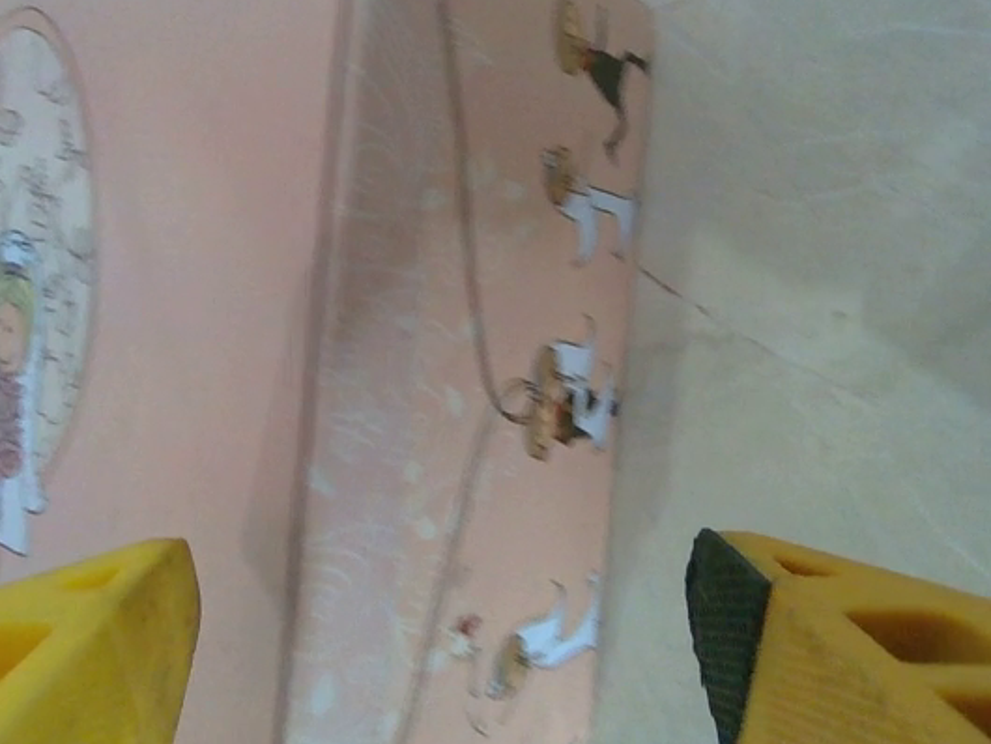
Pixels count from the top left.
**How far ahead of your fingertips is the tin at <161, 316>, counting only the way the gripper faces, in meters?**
0.041 meters.

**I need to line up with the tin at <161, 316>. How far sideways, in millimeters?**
Left by 47 millimeters.

